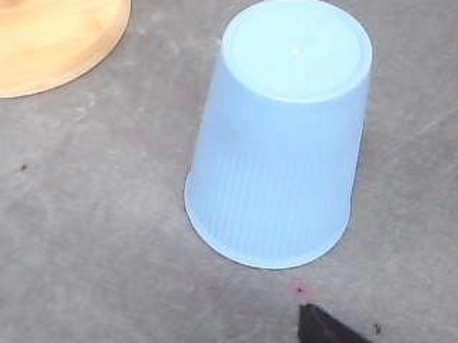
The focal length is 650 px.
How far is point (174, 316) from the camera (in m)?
0.30
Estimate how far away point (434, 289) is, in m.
0.30
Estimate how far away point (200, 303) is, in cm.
30.5
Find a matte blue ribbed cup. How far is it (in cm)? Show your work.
Pixel: (267, 190)
Edge pixels: (201, 121), (357, 144)
Span in the image = √((357 - 201)² + (144 - 121)²) = 158 px
Actual span ≈ 6.5 cm
Distance = focal length · actual span / span in the image = 650 · 6.5 / 158 = 26.7 cm
